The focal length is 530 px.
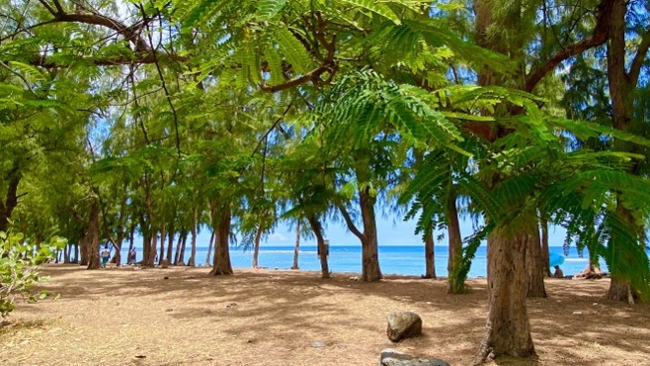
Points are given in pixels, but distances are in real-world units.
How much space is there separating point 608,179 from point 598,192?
8cm

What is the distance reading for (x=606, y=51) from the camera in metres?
9.73

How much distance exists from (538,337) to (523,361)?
3.97 feet

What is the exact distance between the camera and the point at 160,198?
17301 millimetres

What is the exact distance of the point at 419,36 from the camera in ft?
5.43

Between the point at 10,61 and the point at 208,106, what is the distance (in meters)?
2.01

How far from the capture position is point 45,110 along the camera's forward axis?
3493mm

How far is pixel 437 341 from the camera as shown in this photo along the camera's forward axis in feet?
19.0

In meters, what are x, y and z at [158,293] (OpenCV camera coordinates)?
(-3.30, 2.19, 10.77)

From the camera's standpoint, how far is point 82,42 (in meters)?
3.55

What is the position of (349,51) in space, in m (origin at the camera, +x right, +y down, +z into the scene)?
(0.12, -0.62, 2.52)

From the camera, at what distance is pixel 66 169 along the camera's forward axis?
13.3 metres

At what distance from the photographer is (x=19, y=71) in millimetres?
3783

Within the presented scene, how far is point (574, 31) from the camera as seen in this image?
23.8 ft

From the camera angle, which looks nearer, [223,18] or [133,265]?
[223,18]

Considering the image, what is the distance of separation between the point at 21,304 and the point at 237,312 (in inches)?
145

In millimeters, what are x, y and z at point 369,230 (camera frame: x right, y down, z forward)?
(1096, 1152, 12818)

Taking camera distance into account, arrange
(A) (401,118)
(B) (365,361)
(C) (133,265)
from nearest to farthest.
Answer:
(A) (401,118)
(B) (365,361)
(C) (133,265)

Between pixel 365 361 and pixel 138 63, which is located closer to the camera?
pixel 138 63

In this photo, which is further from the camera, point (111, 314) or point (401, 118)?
point (111, 314)

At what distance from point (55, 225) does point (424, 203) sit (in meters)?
30.9

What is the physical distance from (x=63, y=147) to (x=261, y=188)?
11211 millimetres

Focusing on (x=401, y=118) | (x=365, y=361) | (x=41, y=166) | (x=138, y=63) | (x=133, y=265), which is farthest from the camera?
(x=133, y=265)
